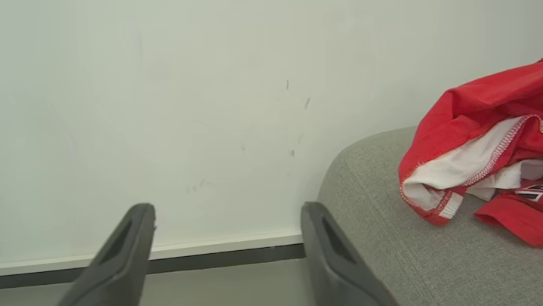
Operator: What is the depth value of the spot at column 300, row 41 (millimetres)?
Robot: 616 mm.
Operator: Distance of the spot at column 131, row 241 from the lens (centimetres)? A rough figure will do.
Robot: 9 cm.
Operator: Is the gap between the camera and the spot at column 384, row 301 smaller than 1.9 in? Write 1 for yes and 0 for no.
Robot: 0
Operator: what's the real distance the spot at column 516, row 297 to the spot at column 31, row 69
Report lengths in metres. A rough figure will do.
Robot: 0.71 m.
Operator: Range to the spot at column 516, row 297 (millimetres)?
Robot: 254 mm.
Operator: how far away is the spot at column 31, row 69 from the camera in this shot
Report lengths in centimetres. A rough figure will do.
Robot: 59 cm.
